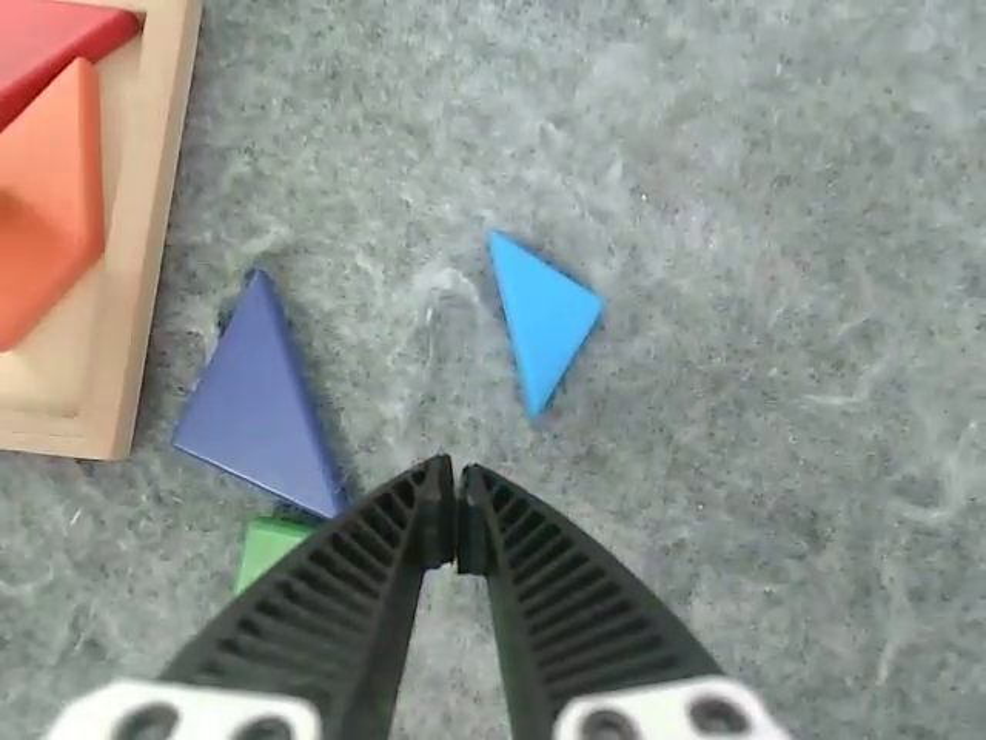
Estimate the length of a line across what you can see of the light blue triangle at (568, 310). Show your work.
Actual size ≈ 2.5 cm
Edge pixels: (507, 325), (603, 302)
Size in pixels = √((603 - 507)² + (325 - 302)²) = 99 px
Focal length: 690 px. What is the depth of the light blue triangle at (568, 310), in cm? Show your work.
Distance = focal length · actual size / size in pixels = 690 · 2.5 / 99 = 17.4 cm
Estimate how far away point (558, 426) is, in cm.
18.1
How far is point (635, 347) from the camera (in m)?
0.18
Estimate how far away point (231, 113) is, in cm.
18.3
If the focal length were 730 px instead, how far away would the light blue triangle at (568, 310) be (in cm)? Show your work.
Distance = focal length · actual size / size in pixels = 730 · 2.5 / 99 = 18.4 cm
